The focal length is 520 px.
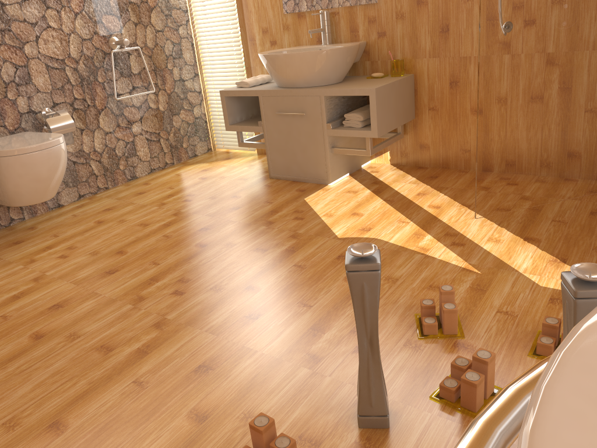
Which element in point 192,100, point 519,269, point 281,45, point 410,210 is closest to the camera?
point 519,269

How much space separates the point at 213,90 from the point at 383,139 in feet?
4.98

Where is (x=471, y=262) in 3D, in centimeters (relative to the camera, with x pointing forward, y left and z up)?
(204, -68, -15)

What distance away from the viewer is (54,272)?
2373 mm

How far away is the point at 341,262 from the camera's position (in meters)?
2.15

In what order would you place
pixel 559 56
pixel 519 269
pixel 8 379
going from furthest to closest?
pixel 559 56
pixel 519 269
pixel 8 379

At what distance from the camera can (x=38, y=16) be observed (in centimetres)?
300

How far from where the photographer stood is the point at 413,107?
3.15 metres

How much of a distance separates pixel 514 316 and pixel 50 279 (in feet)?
6.28

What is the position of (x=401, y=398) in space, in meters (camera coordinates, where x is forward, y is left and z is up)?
(1.38, -0.28, -0.46)

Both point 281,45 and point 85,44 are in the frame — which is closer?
point 85,44

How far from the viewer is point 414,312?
1751mm

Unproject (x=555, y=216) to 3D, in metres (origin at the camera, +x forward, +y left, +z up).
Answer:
(2.36, -1.17, 0.04)

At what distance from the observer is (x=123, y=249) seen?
8.31 feet

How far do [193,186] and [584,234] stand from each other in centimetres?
229

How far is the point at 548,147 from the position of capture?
2.33 m

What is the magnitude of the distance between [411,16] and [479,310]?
1.94 meters

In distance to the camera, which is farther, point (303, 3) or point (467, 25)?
point (303, 3)

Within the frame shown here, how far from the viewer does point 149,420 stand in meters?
1.40

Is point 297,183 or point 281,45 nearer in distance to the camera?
point 297,183

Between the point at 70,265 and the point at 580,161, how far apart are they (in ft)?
7.96

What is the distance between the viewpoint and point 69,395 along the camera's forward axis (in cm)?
154

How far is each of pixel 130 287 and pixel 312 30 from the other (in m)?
1.91
